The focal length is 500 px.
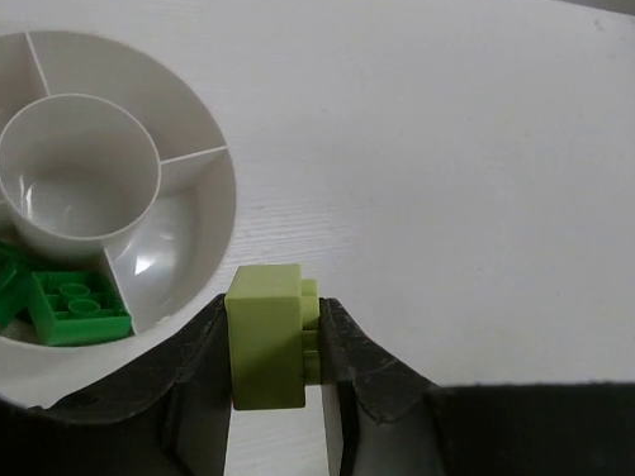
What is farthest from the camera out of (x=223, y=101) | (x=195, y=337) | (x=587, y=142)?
(x=587, y=142)

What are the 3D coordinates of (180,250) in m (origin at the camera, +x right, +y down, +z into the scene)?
(-0.091, 0.008, 0.325)

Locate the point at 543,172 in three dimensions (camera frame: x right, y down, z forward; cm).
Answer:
(22.8, -6.6, 51.2)

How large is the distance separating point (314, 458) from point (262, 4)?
34.6 centimetres

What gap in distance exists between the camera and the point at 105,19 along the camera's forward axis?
332 millimetres

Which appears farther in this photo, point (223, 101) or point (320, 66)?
point (320, 66)

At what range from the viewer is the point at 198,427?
0.277 feet

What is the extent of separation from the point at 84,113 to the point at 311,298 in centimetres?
14.4

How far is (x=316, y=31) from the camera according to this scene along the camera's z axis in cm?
41.4

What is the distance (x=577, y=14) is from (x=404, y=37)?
0.275m

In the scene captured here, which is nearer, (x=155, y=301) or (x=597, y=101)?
(x=155, y=301)

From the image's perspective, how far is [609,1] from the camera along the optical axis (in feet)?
2.110

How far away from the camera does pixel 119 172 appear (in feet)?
0.817

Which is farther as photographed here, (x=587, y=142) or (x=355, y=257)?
(x=587, y=142)

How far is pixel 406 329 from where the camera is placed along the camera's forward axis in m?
0.399

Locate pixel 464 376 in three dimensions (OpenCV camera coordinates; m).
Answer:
(0.123, 0.117, 0.417)

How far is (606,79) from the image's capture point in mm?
600

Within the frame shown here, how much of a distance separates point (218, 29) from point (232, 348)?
0.313 m

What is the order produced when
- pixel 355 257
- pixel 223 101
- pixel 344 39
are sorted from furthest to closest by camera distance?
1. pixel 344 39
2. pixel 355 257
3. pixel 223 101

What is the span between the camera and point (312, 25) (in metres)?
0.412

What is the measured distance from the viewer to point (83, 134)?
0.227m

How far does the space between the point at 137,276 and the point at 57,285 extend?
3.31 inches

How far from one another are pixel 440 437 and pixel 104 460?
0.033 m
